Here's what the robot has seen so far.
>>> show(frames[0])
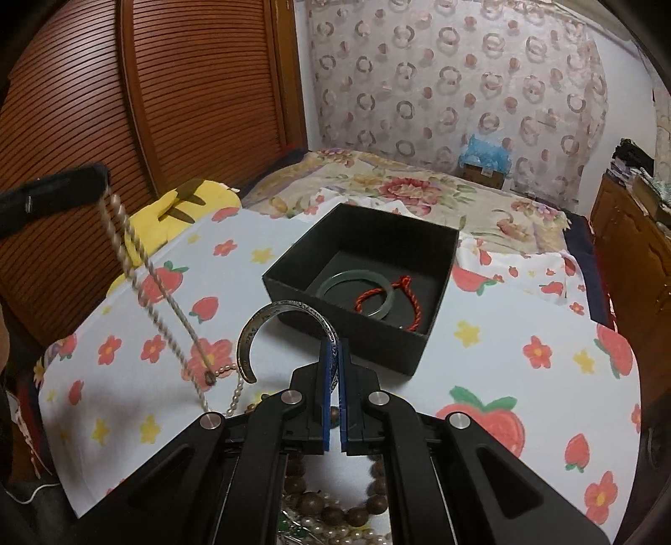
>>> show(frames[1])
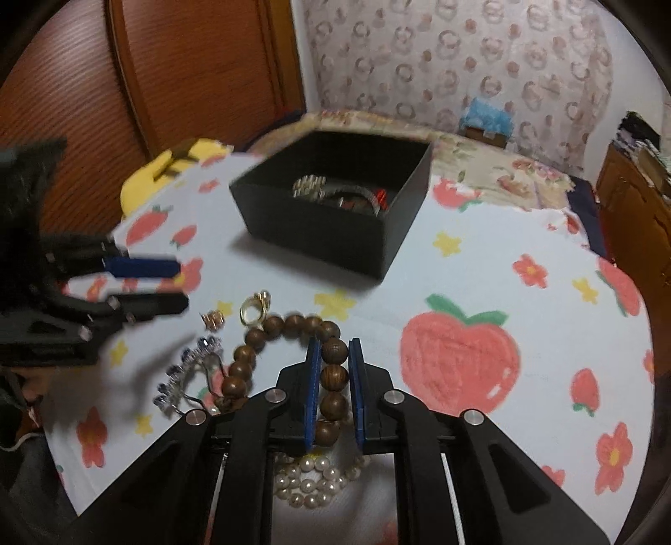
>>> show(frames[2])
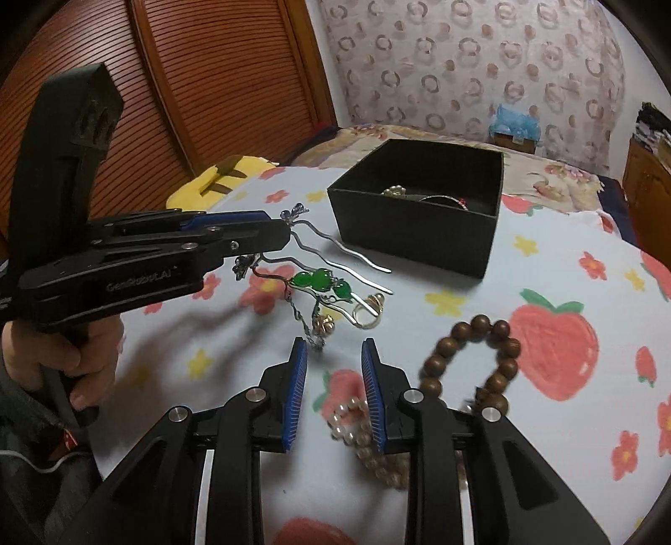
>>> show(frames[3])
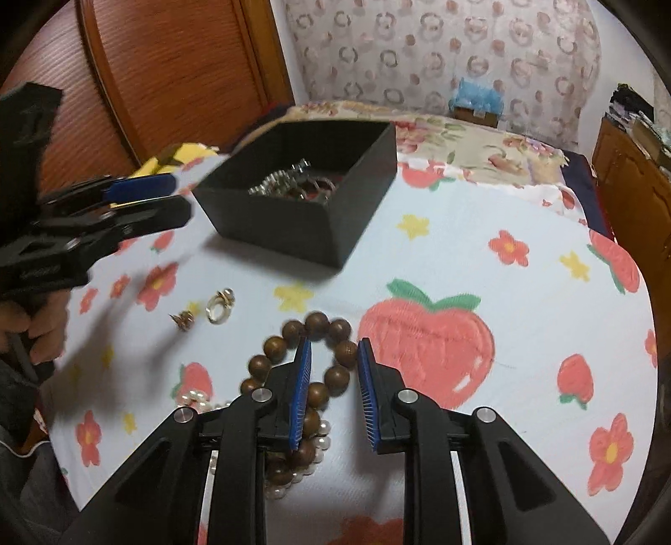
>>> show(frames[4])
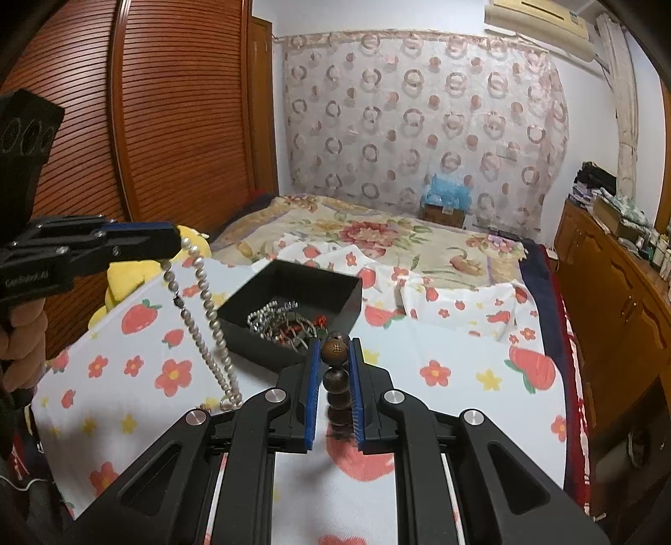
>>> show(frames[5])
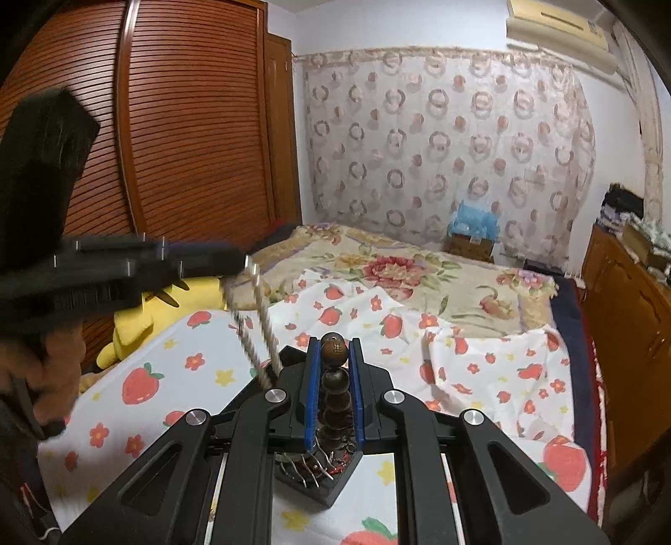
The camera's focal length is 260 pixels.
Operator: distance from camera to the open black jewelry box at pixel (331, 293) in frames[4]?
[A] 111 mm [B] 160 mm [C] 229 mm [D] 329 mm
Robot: D
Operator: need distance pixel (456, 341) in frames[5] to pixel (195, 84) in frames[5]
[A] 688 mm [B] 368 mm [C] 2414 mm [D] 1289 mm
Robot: D
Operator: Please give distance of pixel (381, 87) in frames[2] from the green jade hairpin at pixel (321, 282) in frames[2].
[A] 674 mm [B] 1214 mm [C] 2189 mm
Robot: C
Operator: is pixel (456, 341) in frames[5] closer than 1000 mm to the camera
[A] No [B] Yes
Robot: B
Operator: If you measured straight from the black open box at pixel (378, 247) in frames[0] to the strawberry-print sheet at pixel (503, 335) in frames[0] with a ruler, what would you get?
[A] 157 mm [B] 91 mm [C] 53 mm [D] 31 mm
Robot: A
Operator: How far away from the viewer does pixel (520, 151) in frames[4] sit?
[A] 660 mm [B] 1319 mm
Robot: B
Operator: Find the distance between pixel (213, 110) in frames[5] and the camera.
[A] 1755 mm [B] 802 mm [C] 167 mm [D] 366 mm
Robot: B
